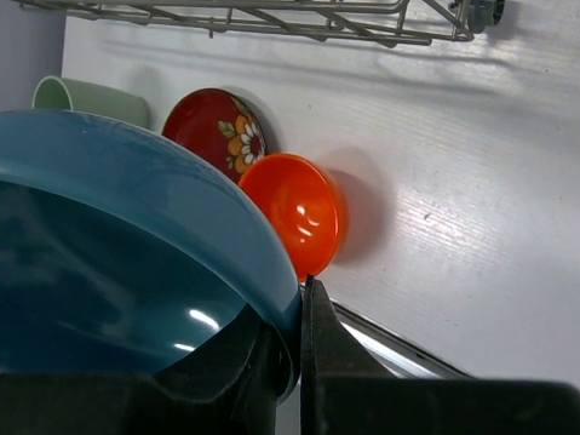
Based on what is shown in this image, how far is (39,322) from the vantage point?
0.553ft

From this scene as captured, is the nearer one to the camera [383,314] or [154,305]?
[154,305]

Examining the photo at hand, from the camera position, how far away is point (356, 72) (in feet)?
1.359

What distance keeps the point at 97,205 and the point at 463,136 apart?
33.1cm

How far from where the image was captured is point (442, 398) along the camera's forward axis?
3.2 centimetres

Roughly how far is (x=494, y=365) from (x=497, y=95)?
0.211m

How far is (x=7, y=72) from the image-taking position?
657mm

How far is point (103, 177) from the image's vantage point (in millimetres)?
92

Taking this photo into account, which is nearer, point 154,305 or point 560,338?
point 154,305

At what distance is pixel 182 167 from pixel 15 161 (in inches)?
1.26

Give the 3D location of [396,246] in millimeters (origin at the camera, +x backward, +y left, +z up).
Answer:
(-410, -93, -25)

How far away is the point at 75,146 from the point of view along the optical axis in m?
0.097

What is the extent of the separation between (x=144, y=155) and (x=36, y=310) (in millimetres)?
98

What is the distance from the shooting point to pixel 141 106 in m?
0.568

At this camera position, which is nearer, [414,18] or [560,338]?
[560,338]

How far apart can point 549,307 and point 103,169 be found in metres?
0.347

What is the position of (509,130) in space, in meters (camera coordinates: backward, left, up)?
(-0.346, -0.162, 0.065)

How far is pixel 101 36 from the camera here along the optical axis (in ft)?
2.016

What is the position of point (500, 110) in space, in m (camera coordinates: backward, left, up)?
(-0.348, -0.157, 0.079)

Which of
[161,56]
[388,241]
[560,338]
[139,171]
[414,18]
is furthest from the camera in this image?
[161,56]

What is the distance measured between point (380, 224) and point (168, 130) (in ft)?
0.861

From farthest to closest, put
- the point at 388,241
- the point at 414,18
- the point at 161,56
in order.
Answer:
the point at 161,56, the point at 388,241, the point at 414,18

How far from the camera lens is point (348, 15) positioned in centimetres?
41.0
